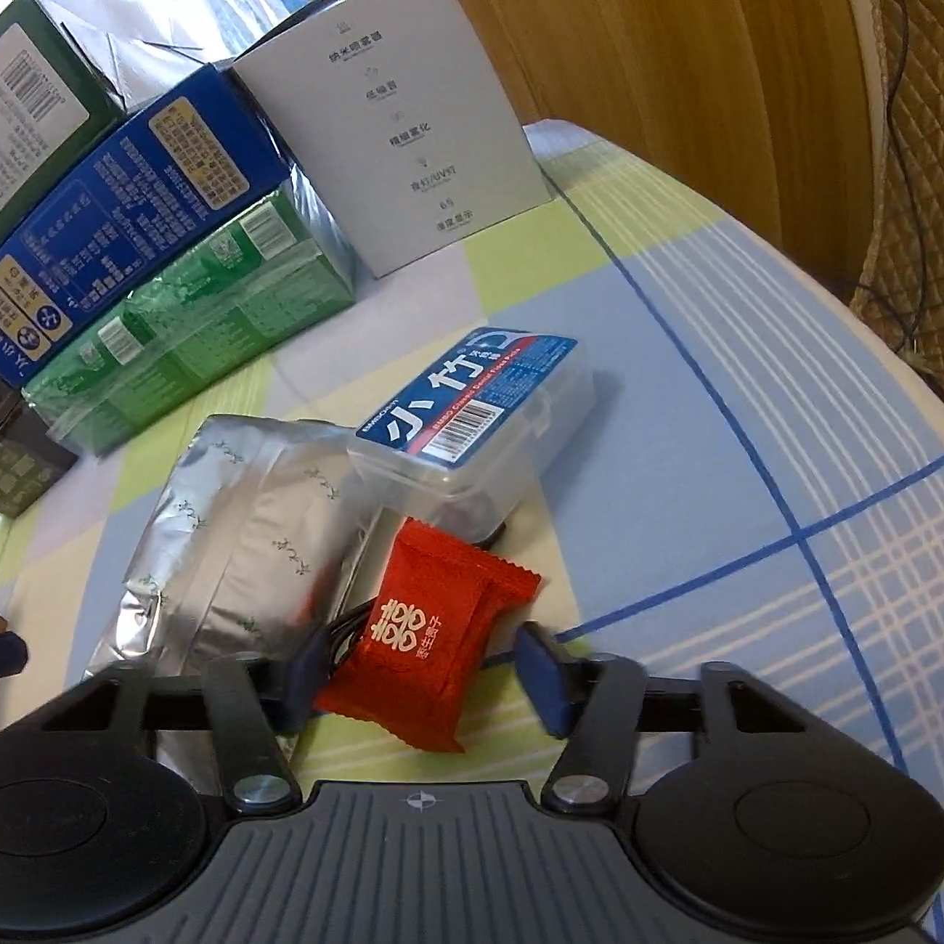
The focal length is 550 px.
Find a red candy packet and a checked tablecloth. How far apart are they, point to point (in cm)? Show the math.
Red candy packet: pixel (433, 629), depth ≈ 15.4 cm
Checked tablecloth: pixel (749, 407), depth ≈ 17.1 cm
Offset across the image ≈ 13.7 cm
Depth offset = 17.1 - 15.4 = 1.7 cm
Distance = √(offset across the image² + depth offset²) = √(13.7² + 1.7²) = 13.8 cm
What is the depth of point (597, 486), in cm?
18.5
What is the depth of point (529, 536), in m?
0.187
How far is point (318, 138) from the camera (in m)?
0.262
